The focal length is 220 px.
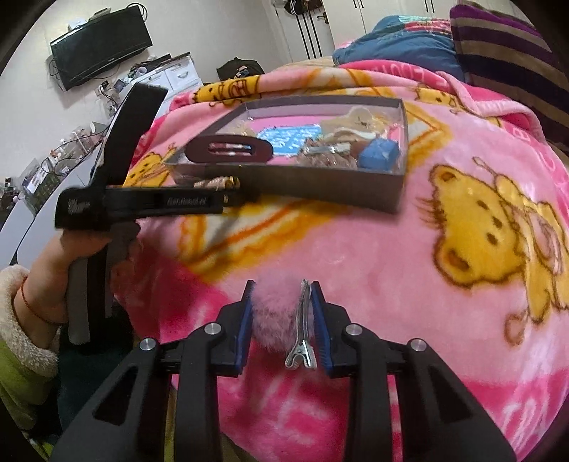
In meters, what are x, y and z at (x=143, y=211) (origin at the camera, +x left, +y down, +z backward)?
(0.089, -0.015, -0.117)

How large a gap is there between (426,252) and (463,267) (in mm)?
33

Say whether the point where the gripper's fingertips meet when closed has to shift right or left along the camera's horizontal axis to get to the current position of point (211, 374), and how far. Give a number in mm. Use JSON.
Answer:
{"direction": "left", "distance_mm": 24}

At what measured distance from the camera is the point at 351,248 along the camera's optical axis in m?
0.157

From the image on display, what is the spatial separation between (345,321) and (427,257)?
0.305 feet

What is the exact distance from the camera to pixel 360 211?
0.178 meters

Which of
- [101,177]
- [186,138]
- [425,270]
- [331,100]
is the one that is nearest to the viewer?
[101,177]

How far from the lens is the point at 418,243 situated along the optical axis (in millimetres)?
142

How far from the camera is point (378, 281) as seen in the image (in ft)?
0.436

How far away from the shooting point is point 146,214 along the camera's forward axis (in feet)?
0.391

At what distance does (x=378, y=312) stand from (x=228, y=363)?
0.096 metres

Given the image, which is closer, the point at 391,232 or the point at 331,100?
the point at 391,232

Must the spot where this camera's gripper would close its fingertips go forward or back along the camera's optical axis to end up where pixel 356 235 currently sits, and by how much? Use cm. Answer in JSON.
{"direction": "forward", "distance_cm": 3.4}

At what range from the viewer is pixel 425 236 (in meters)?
0.144

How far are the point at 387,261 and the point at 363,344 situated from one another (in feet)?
0.293

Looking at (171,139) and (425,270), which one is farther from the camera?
(171,139)

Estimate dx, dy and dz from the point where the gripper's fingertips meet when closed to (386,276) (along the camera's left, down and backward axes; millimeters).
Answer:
(-68, -8, -4)

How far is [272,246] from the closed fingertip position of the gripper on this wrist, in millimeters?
57

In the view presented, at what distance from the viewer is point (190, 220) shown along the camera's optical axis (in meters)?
0.230

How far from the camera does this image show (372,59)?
44.0 cm

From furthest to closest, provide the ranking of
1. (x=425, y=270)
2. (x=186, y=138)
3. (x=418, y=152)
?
(x=186, y=138) > (x=418, y=152) > (x=425, y=270)

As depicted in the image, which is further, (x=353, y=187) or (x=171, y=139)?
(x=171, y=139)

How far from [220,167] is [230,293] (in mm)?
131

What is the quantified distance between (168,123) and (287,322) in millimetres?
577

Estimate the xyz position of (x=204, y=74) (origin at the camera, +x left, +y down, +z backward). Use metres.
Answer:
(0.784, -1.592, -1.626)

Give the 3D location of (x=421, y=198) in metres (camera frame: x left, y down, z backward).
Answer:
(-0.129, -0.033, -0.172)

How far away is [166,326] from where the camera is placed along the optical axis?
155 millimetres
